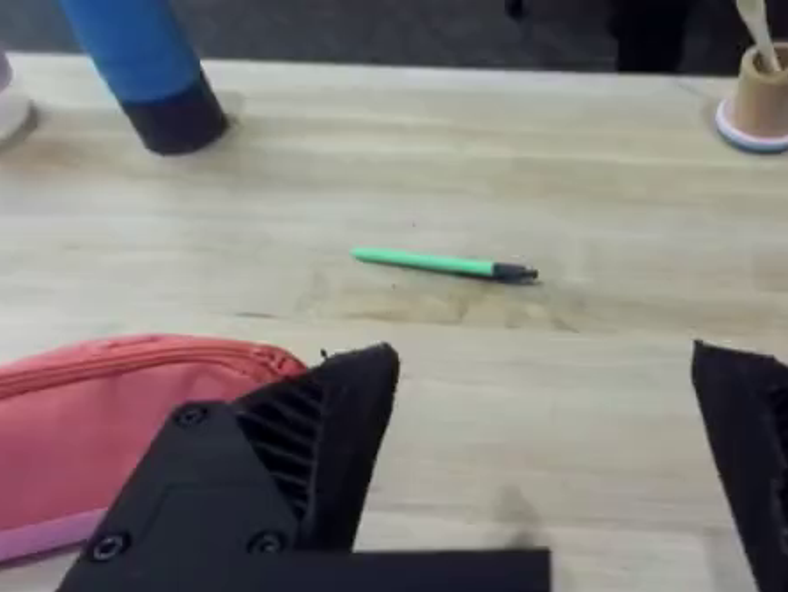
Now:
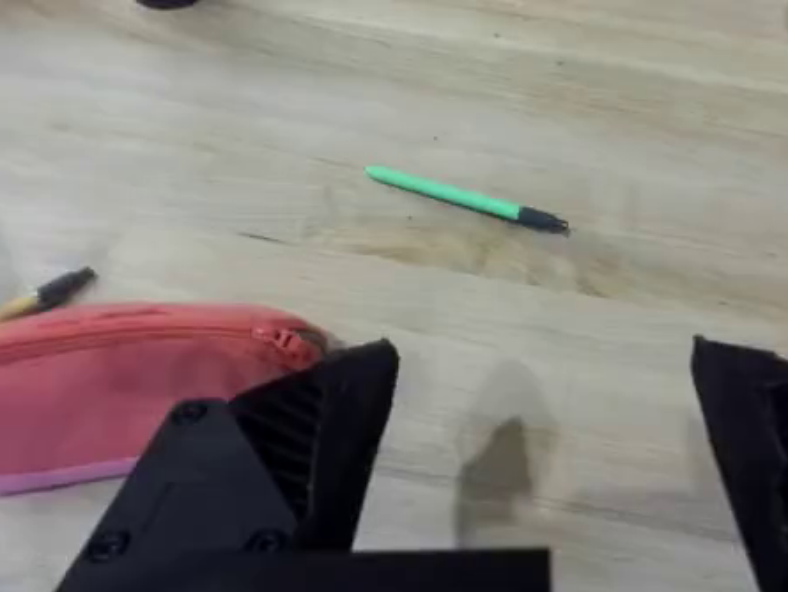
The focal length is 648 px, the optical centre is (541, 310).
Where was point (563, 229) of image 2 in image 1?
[534, 279]
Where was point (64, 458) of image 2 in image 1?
[48, 509]
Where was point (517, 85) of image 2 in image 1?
[483, 181]
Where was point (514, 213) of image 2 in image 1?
[488, 269]
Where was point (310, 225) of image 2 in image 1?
[302, 301]
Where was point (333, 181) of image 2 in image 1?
[323, 264]
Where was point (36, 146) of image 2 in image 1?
[52, 263]
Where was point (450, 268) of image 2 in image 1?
[433, 322]
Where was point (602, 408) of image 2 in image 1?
[589, 426]
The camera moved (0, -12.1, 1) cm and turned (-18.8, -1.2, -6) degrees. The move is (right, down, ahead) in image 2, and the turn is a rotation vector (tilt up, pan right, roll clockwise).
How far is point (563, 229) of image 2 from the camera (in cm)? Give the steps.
In image 1: (534, 279)
Lens distortion: small
With the camera's turn undone = (534, 279) rotated by (18.8, 1.2, 6) degrees = (563, 55)
Shift in y = 55 - 229 = -174 px
Pixels from centre = 55 - 310 = -255 px
Depth = (focal length * move down - pixels from centre * move ahead) / shift = (648 * (-12.1) - (-255) * 1) / (-174) = (-7840.8 - (-255)) / (-174) = -7585.8 / (-174) = 43.6 cm
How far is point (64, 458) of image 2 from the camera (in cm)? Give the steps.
In image 1: (48, 509)
Lens distortion: small
With the camera's turn undone = (48, 509) rotated by (18.8, 1.2, 6) degrees = (78, 241)
Shift in y = 241 - 458 = -217 px
Pixels from centre = 241 - 310 = -69 px
Depth = (focal length * move down - pixels from centre * move ahead) / shift = (648 * (-12.1) - (-69) * 1) / (-217) = (-7840.8 - (-69)) / (-217) = -7771.8 / (-217) = 35.8 cm
